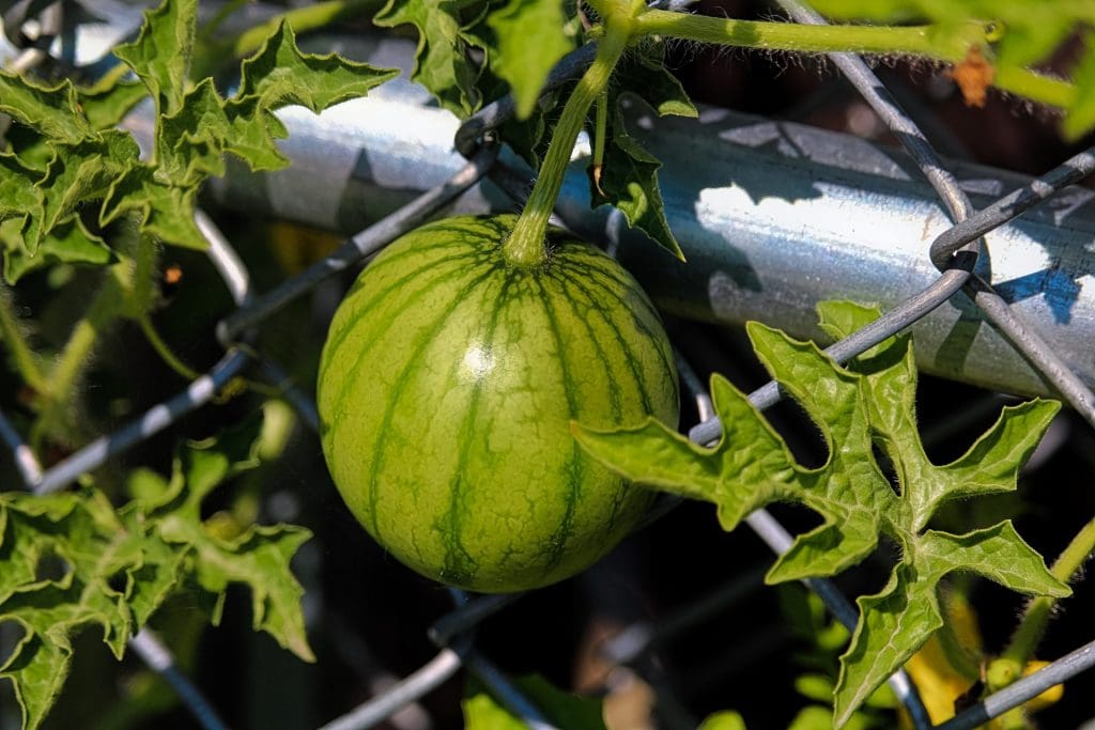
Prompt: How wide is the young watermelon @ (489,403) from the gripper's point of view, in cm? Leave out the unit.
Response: 6.1

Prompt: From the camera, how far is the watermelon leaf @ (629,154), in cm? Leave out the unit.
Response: 31.6

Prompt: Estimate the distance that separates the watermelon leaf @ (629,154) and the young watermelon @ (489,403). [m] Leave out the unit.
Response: 0.050

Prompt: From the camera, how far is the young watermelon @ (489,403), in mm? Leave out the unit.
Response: 304

